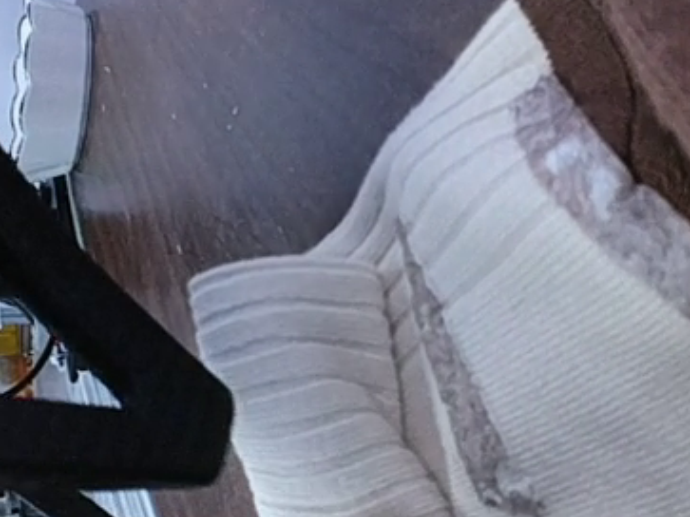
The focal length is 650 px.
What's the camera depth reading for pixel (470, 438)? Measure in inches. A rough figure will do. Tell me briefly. About 3 inches.
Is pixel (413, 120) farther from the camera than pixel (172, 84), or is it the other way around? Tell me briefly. Pixel (172, 84) lies farther out.
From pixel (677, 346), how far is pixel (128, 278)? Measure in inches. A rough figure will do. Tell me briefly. Roughly 10 inches in a straight line.
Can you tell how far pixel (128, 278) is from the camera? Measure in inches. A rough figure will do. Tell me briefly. Its depth is about 11 inches.
